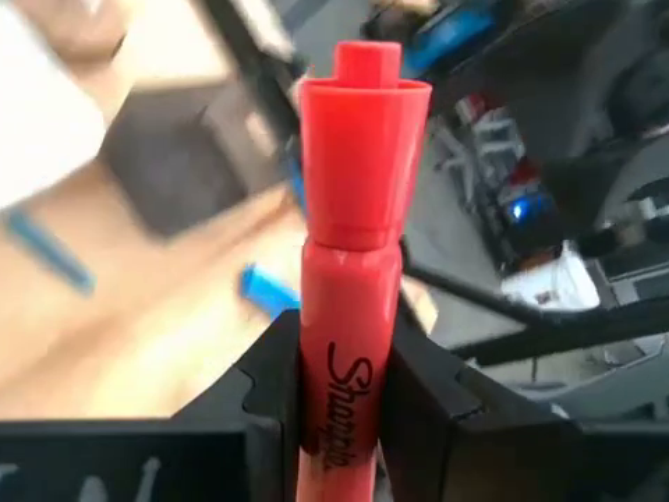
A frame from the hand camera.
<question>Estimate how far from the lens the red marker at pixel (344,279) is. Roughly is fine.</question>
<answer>about 7 centimetres</answer>
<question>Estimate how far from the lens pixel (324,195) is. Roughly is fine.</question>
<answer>about 7 centimetres</answer>
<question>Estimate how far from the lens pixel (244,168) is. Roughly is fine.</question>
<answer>about 59 centimetres</answer>
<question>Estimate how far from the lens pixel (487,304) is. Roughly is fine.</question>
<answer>about 65 centimetres</answer>
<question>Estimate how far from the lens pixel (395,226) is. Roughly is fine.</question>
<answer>about 7 centimetres</answer>
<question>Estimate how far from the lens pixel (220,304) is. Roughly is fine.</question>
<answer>about 49 centimetres</answer>
